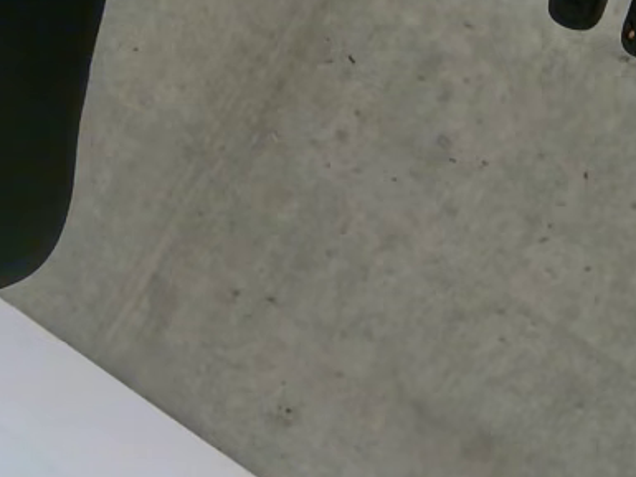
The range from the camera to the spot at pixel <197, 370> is 720 mm.
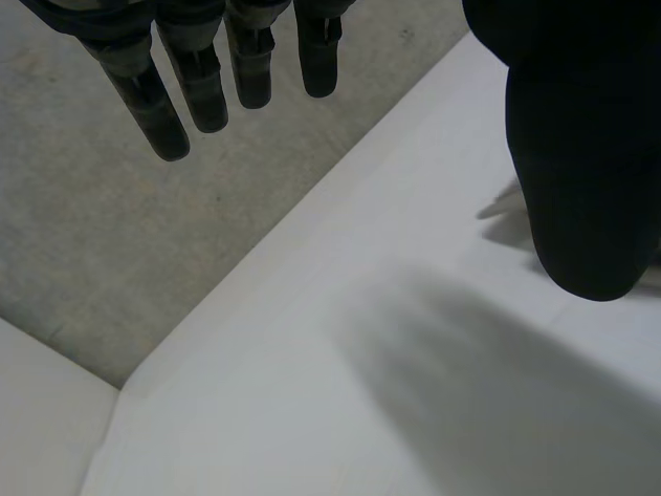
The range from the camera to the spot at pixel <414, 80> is 720 mm.
